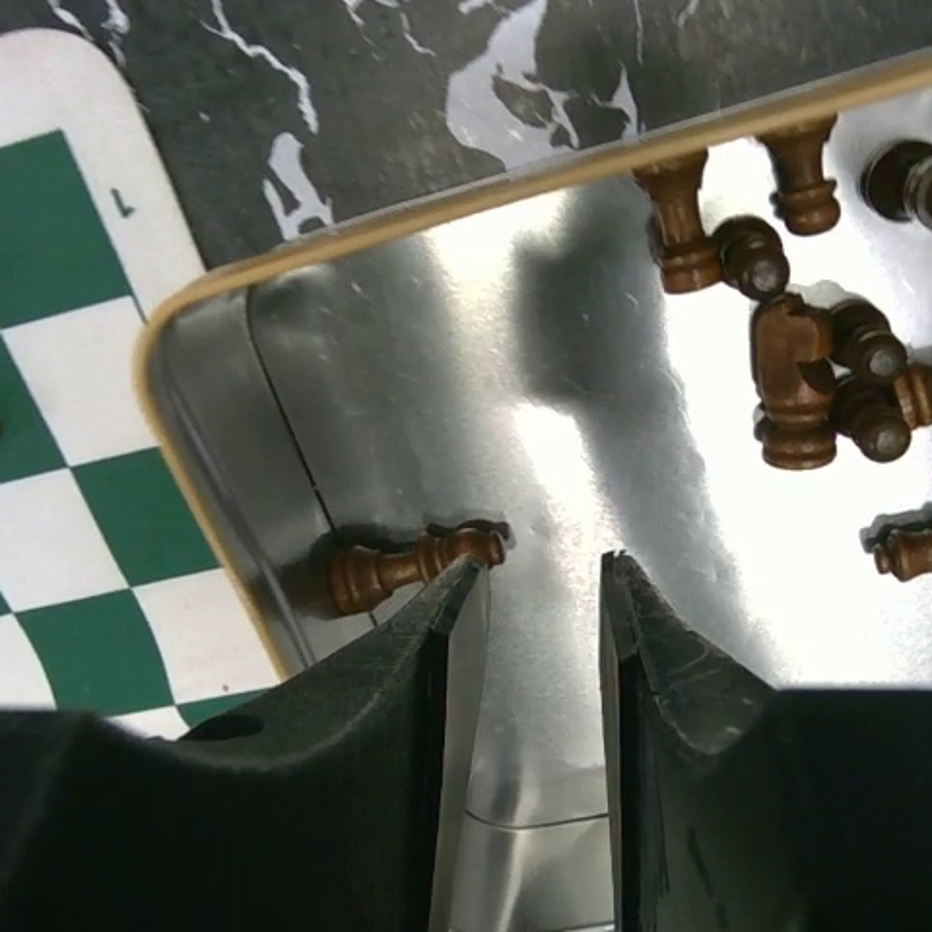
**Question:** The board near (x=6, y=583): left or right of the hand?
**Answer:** left

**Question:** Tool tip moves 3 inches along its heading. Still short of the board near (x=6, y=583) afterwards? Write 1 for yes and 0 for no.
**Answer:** 0

